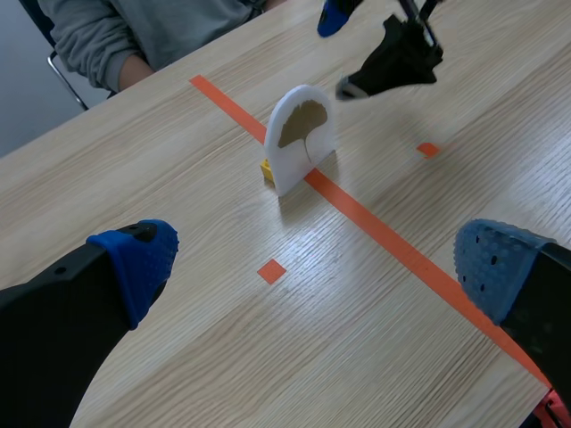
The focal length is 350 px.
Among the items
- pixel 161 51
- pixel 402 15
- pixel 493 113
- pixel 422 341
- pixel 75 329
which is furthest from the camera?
pixel 161 51

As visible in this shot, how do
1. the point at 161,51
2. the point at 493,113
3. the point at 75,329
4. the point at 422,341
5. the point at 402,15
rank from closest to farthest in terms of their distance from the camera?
the point at 75,329 → the point at 422,341 → the point at 493,113 → the point at 402,15 → the point at 161,51

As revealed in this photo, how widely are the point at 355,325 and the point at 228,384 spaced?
113 millimetres

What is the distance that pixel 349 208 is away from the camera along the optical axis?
34.3 cm

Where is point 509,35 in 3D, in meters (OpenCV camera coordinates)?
(0.273, -0.229, 0.428)

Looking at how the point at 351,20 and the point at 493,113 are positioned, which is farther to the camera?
the point at 351,20

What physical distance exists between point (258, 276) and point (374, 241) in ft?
0.365

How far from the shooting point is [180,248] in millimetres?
350

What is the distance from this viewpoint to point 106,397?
0.948ft

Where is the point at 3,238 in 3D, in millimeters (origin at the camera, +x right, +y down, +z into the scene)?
(-324, 21, 394)

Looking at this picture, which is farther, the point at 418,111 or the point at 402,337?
the point at 418,111

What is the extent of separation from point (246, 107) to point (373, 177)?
0.187m

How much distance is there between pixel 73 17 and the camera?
23.41 inches

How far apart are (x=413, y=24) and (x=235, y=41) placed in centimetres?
31.2

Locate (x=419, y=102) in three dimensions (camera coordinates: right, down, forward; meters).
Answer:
(0.148, -0.133, 0.394)

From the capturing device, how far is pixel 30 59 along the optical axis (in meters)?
0.749

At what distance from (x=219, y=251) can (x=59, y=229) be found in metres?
0.196

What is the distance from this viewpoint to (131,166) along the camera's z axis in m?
0.418

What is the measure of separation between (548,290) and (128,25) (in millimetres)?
747

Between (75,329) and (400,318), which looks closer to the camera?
(75,329)

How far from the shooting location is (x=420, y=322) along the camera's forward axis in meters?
0.281

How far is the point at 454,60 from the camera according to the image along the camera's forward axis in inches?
16.55

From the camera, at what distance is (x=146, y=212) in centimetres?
37.9
